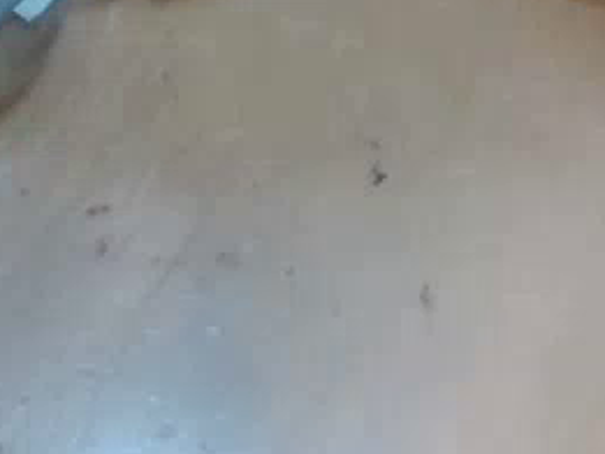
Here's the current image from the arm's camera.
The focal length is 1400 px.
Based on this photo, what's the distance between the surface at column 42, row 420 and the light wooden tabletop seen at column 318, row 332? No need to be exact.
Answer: approx. 2 inches
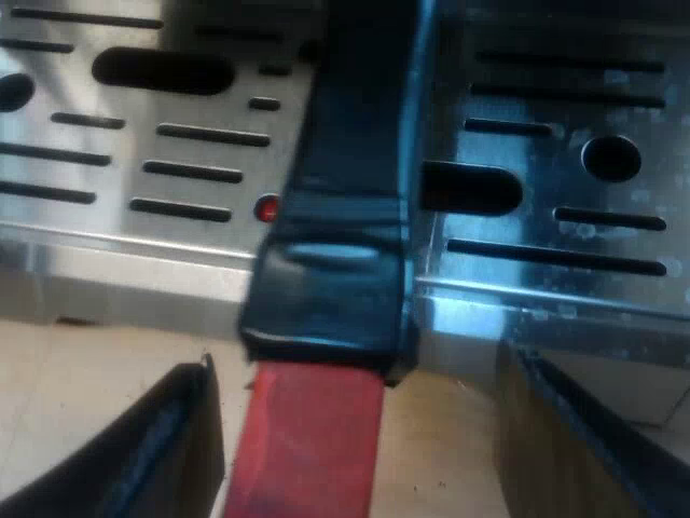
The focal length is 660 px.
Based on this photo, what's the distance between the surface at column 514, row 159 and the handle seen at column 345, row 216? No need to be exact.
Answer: approx. 5 inches
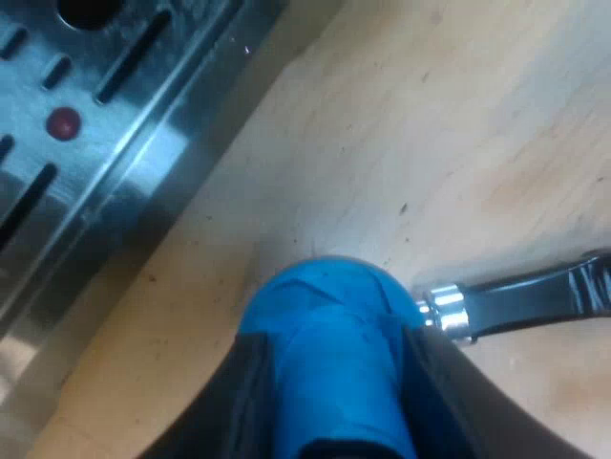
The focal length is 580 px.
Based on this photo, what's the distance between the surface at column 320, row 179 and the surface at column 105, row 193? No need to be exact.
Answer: approx. 4 inches
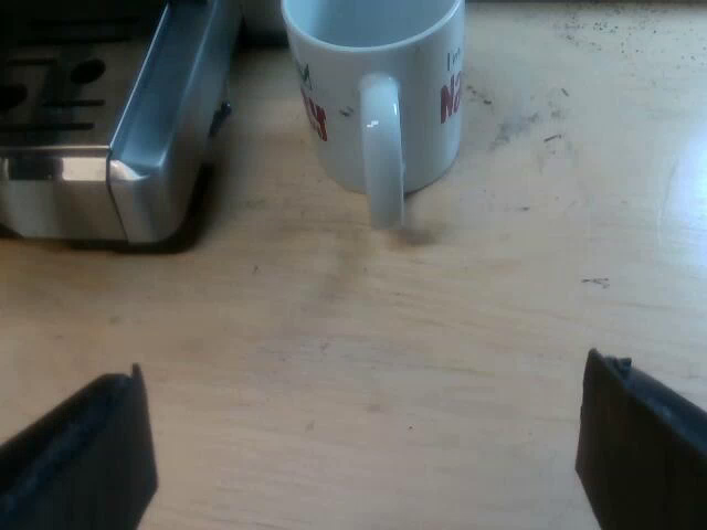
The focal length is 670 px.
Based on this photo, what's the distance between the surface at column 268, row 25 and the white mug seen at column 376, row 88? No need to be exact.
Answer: approx. 7 inches
